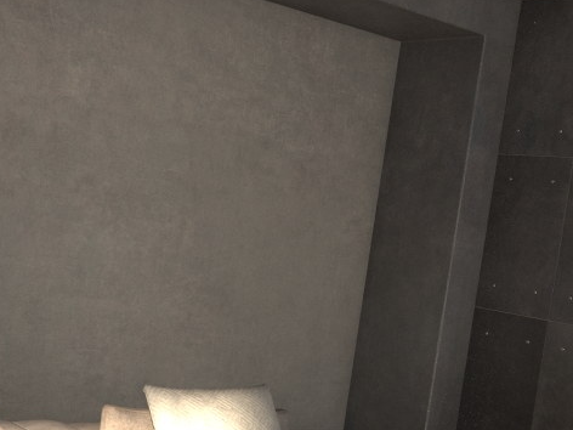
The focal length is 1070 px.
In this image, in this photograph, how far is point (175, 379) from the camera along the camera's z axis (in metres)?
6.60

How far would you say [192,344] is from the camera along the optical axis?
262 inches

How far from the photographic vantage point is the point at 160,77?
636 centimetres

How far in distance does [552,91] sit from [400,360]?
6.54ft

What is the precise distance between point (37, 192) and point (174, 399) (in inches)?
106

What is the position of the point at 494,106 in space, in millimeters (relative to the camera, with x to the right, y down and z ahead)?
(1350, -704, 7164)

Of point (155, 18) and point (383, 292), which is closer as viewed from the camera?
point (155, 18)

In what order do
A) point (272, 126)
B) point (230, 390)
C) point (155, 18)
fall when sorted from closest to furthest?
1. point (230, 390)
2. point (155, 18)
3. point (272, 126)

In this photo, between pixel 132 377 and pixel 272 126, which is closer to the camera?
pixel 132 377

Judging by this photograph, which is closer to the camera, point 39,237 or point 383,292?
point 39,237

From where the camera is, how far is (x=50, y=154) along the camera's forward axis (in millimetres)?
5932

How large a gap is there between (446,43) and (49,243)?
9.93 ft

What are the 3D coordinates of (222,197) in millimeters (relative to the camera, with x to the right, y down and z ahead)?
(-402, -109, 6725)

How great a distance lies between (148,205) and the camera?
638 centimetres

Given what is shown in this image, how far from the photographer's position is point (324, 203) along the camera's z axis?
728 cm

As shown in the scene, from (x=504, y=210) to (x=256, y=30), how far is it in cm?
199

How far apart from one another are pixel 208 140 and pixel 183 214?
0.48 meters

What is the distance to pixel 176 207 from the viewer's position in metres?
6.51

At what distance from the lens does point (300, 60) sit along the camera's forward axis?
7042mm

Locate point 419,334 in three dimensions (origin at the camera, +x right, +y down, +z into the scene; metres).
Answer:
(0.87, 0.79, 7.15)

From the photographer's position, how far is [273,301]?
23.2 ft

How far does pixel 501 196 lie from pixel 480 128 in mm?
471

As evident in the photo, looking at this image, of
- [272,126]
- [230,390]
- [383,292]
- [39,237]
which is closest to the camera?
[230,390]
